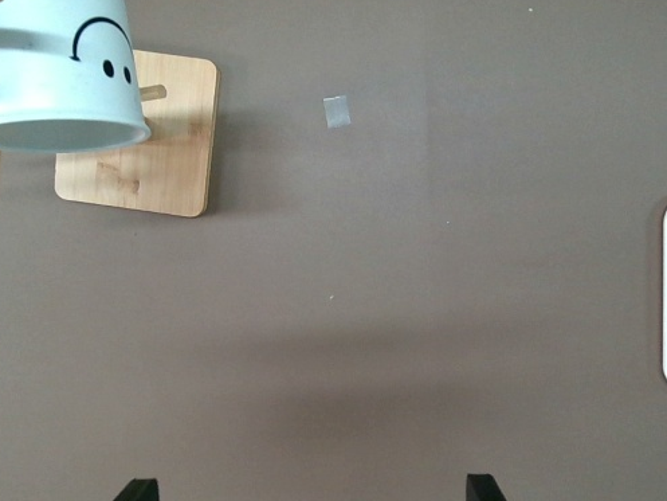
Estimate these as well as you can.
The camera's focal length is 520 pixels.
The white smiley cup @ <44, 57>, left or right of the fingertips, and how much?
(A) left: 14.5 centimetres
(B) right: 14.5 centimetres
(A) left: 14.5 centimetres

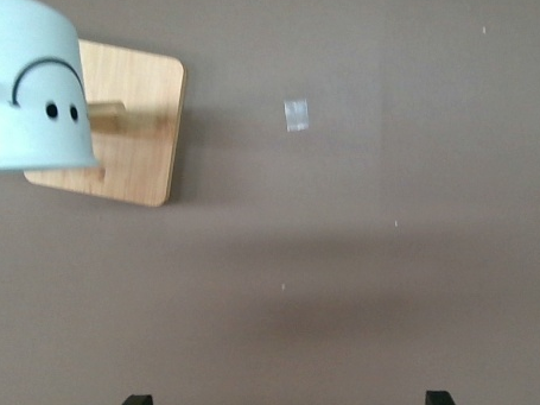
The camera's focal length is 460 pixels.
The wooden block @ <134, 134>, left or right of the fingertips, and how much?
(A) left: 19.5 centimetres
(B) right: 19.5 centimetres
(A) left: 19.5 centimetres

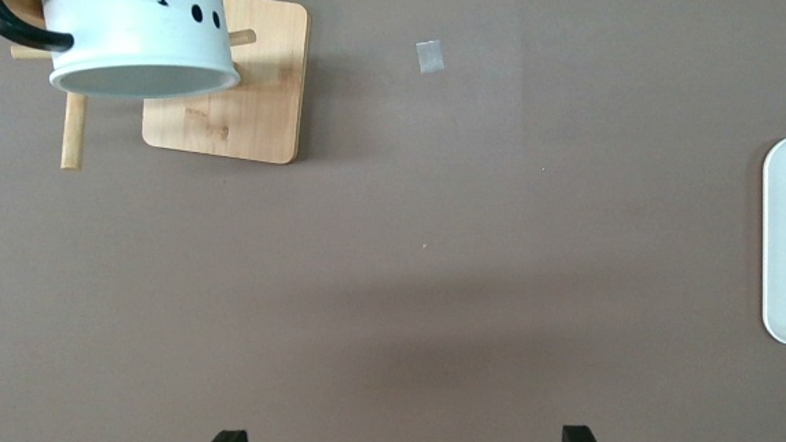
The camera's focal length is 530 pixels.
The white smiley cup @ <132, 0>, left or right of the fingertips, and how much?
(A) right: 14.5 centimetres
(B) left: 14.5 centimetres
(B) left: 14.5 centimetres

